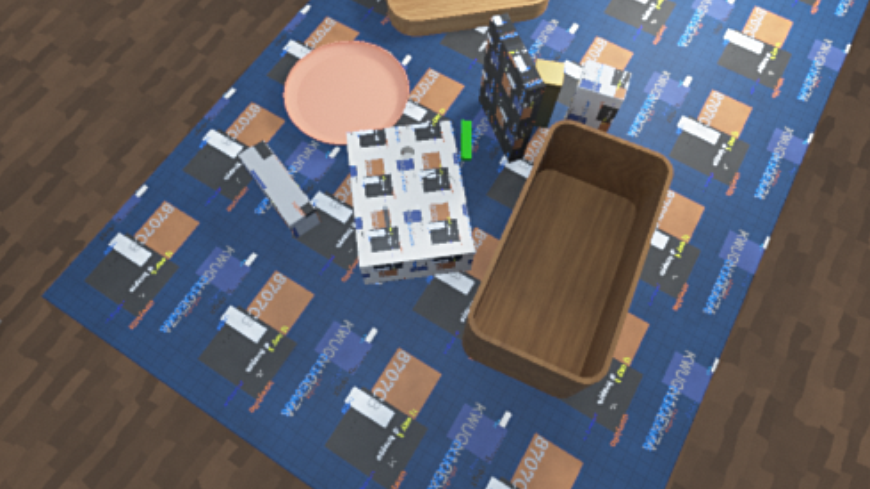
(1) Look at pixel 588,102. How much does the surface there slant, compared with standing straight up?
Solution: 0 degrees
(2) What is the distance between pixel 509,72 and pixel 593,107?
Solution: 12.7 centimetres
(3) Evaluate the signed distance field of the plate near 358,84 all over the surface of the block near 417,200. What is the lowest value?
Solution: 1.5 centimetres
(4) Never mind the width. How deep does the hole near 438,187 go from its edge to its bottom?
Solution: 0.5 centimetres
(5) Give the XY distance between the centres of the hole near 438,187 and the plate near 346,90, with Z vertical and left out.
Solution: 23.3 centimetres
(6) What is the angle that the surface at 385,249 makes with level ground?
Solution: 0 degrees
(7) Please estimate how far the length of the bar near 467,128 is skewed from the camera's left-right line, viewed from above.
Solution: 88 degrees
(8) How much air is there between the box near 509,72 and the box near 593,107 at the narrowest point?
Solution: 5.7 centimetres
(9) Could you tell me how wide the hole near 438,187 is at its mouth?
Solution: 4.6 centimetres
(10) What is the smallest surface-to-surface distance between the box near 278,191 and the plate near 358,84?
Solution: 5.5 centimetres
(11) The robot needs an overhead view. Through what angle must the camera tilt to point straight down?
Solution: 21 degrees
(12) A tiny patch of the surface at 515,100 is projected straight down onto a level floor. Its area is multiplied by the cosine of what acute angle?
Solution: 90 degrees
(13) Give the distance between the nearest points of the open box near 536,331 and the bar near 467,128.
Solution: 9.0 centimetres
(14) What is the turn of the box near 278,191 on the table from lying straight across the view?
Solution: 52 degrees
